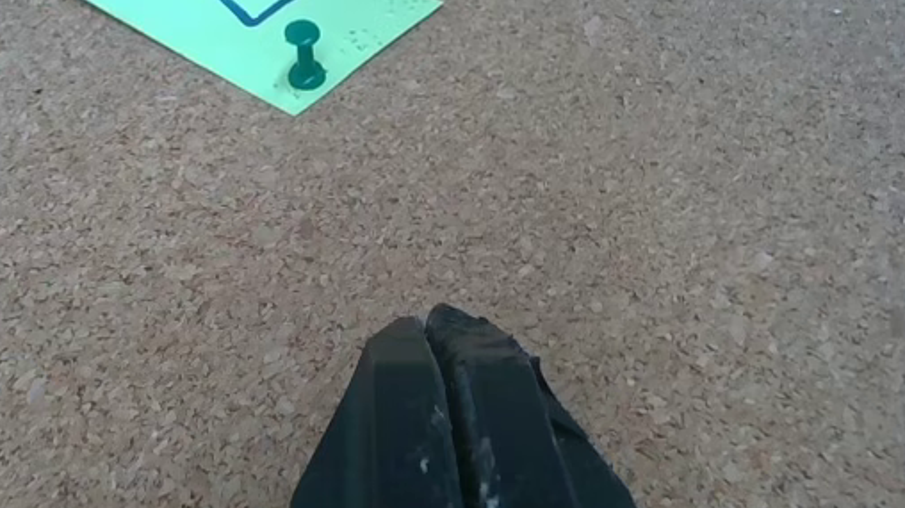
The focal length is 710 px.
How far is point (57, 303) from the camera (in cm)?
11.2
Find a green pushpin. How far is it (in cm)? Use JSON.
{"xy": [305, 50], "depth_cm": 13.9}
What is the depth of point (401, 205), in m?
0.125
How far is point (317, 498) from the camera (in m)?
0.068
